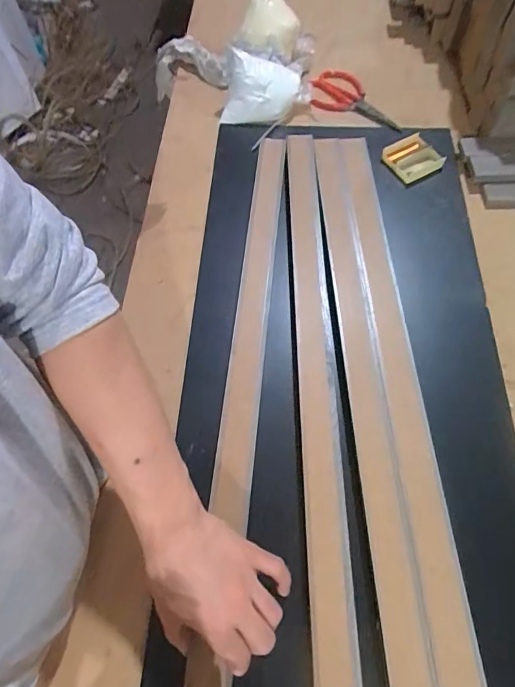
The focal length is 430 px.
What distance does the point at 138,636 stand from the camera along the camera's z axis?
0.405 m

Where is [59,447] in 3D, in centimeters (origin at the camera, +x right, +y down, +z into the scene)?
(-15.9, 8.4, 34.8)

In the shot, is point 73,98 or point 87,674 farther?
point 73,98

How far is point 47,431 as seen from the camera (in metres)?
0.329

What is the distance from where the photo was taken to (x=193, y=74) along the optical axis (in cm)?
76.1

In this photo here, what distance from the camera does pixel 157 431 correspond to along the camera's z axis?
354mm

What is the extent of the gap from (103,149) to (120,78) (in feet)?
1.218

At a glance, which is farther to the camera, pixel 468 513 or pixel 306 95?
pixel 306 95

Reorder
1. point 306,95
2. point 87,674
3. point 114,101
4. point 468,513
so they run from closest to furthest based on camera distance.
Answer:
1. point 87,674
2. point 468,513
3. point 306,95
4. point 114,101

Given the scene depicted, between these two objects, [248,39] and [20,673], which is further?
[248,39]

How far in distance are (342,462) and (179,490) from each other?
194 mm

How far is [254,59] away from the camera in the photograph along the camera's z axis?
0.643 metres

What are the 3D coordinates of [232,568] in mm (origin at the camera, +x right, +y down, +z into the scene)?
(-21, 186, 357)

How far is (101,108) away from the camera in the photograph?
2134 mm

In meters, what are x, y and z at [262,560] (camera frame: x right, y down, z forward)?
(0.004, 0.191, 0.379)

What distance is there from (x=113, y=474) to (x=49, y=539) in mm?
70

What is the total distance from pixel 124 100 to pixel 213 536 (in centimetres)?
225.0

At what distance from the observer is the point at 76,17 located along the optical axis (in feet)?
6.827

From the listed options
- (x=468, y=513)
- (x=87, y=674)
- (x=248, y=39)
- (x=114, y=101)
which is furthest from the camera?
(x=114, y=101)

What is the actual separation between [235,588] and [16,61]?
2110 millimetres

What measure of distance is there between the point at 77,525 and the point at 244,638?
169 millimetres

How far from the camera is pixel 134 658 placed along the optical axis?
1.304ft

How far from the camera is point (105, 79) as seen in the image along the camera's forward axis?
2.058 metres
